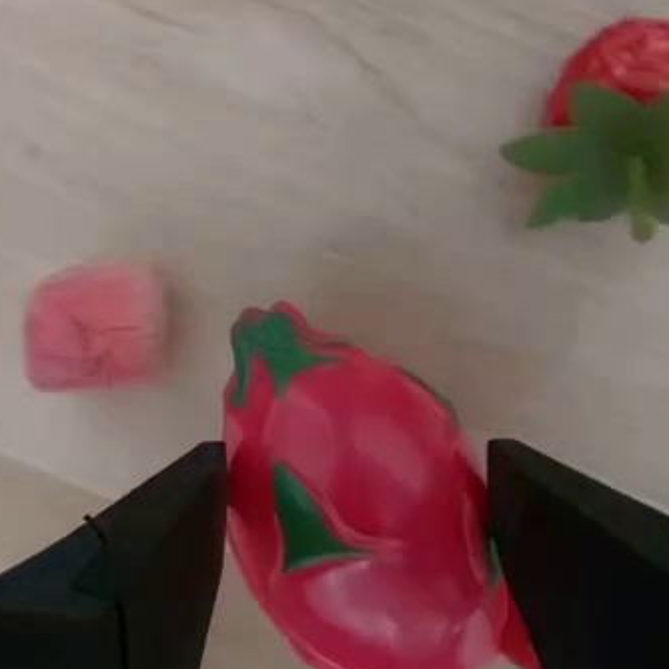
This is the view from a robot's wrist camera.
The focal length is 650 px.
### Suppose a toss meant for the strawberry at pixel <635, 103> hit the dragon fruit at pixel <249, 491> instead. Did it go wide to the left or right of the target, as seen by the camera?
left

### With a horizontal ruler's zero at the left edge of the photo, which has the larger reading, the strawberry at pixel <635, 103> or the dragon fruit at pixel <249, 491>?
the strawberry

